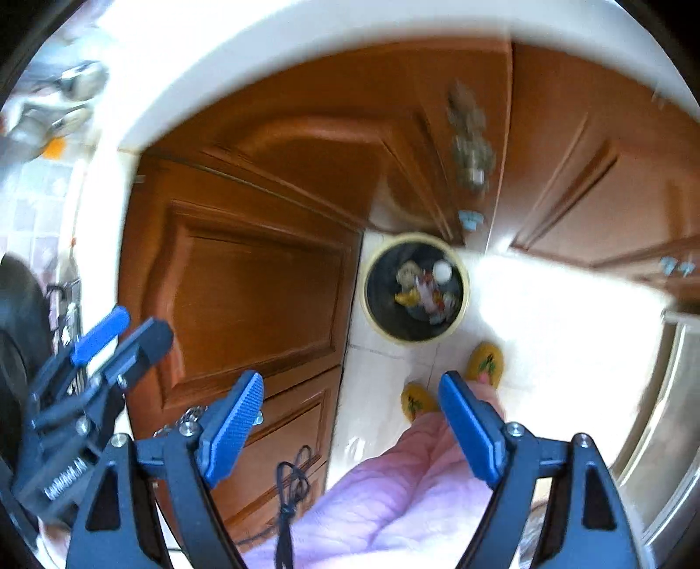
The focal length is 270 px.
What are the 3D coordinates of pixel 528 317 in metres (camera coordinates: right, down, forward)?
(0.507, 0.047, 0.644)

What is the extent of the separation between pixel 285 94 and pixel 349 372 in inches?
33.49

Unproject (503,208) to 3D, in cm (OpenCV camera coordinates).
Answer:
(18.6, -11.2, 27.4)

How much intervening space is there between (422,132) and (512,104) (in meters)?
0.07

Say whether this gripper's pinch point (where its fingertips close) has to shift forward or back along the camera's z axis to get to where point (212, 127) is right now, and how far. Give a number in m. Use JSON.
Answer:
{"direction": "forward", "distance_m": 0.040}

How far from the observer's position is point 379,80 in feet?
0.34

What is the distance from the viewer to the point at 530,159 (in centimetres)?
14.8

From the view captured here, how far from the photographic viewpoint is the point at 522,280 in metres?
0.65

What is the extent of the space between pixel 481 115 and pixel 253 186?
1.122ft

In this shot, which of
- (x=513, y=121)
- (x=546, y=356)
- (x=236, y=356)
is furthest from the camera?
(x=546, y=356)

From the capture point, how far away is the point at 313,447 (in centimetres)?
75.6

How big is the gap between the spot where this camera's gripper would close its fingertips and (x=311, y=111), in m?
0.17

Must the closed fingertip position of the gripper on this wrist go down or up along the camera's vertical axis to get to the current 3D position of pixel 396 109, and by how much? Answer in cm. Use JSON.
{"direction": "up", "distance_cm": 15.4}

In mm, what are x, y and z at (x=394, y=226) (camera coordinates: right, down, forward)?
(108, -183, 641)

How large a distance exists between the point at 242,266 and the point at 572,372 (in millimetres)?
906

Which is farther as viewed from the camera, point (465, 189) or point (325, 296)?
point (325, 296)

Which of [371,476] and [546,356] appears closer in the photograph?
[371,476]

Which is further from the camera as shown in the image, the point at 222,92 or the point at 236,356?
the point at 236,356

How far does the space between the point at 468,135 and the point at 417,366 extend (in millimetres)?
737

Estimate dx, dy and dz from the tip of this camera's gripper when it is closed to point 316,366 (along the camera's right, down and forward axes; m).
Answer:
(-0.093, 0.138, 0.569)

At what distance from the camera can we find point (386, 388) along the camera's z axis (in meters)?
0.84

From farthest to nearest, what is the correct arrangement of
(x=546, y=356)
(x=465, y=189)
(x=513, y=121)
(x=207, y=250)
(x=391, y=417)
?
(x=391, y=417)
(x=546, y=356)
(x=207, y=250)
(x=465, y=189)
(x=513, y=121)

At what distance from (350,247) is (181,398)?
57.9 centimetres

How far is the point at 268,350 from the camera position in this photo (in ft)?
1.67

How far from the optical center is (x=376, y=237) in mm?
794

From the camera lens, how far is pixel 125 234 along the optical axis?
210 mm

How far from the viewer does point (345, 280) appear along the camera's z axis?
0.77 metres
